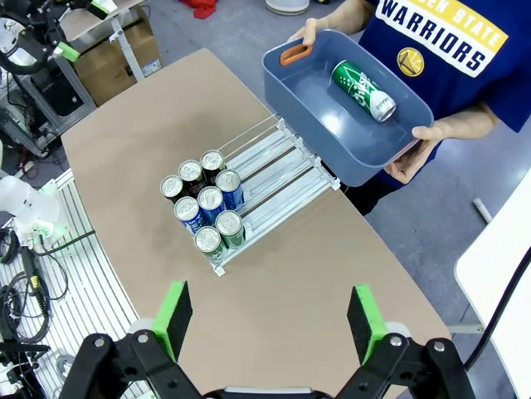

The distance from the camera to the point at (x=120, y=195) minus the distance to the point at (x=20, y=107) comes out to -90cm.
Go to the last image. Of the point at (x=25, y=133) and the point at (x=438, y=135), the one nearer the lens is the point at (x=438, y=135).
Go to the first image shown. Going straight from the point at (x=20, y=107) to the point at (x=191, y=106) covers 190cm.
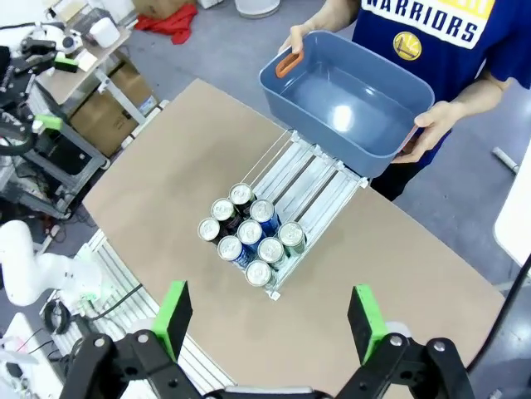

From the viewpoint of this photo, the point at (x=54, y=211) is 176cm away.
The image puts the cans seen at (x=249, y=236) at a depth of 61cm.
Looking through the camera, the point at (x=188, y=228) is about 79cm away.
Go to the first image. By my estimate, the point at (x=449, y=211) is 169cm from the camera.
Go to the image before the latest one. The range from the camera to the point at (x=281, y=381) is 60cm.
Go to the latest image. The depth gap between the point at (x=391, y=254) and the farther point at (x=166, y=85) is 145cm.
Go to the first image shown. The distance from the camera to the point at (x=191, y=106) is 85cm.
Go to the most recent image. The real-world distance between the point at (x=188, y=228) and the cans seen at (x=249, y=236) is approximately 26cm.
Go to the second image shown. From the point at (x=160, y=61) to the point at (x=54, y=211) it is 150cm.
